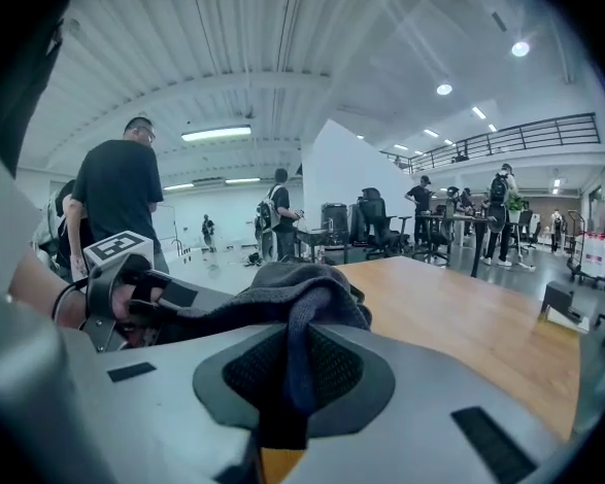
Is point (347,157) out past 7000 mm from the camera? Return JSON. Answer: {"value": false}
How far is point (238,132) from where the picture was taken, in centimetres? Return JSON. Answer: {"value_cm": 217.5}
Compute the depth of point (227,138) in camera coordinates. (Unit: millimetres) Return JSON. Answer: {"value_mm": 2834}
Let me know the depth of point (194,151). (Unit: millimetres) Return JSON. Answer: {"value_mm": 2884}
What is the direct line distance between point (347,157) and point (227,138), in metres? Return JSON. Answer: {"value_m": 2.912}
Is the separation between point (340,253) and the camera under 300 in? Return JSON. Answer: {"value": true}
